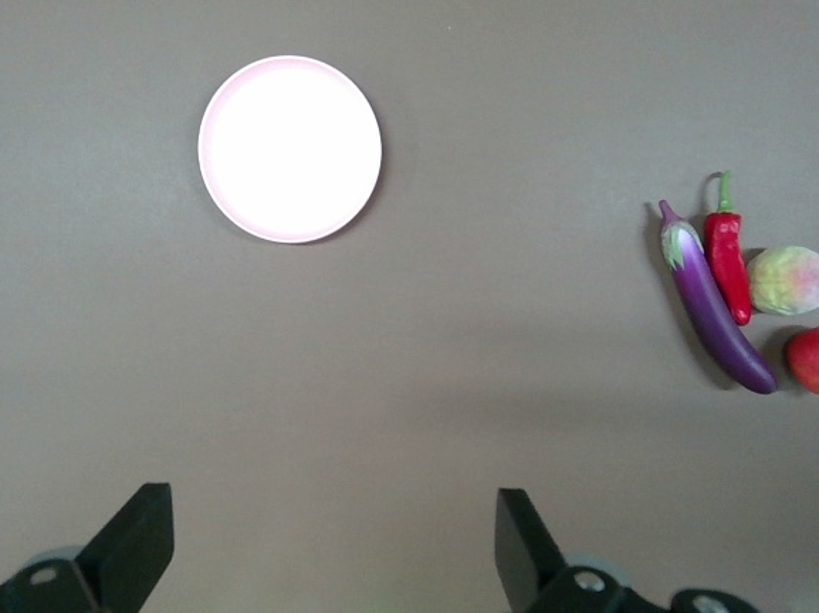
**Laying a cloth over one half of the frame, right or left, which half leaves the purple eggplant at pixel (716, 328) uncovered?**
left

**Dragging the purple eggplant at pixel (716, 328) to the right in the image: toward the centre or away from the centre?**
away from the centre

